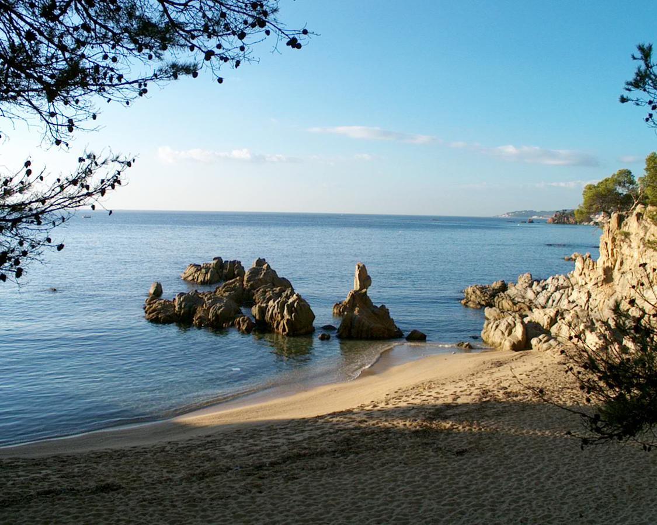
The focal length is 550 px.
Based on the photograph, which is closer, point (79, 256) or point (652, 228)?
point (652, 228)

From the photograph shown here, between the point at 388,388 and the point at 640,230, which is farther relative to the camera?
the point at 640,230

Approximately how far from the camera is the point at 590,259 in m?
35.5

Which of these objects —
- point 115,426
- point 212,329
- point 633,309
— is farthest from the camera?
point 212,329

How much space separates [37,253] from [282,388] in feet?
55.6

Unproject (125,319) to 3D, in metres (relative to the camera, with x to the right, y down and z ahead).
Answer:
(-13.66, 3.88, 37.03)

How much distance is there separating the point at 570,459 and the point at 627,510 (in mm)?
2511

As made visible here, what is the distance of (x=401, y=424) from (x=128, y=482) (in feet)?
24.0

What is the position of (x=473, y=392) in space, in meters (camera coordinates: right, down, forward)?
(4.91, 4.43, 18.64)

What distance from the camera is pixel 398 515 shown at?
9.66 m

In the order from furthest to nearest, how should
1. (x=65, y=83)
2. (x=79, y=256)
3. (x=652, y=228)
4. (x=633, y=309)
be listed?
(x=79, y=256) → (x=652, y=228) → (x=633, y=309) → (x=65, y=83)

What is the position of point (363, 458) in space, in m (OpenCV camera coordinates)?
(0.81, 4.52, 12.68)

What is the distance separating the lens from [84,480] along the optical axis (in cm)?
1159

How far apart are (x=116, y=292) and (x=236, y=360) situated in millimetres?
25805

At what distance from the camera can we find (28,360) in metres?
26.3

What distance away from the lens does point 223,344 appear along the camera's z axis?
30.9m

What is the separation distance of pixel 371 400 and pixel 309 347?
38.4 feet

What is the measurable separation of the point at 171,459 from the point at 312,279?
4595 cm

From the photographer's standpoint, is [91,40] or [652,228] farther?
[652,228]

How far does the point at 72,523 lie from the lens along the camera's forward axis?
30.4ft

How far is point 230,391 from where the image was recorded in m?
22.8

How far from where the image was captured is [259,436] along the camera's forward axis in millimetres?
15188

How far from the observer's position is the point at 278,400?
69.0 ft
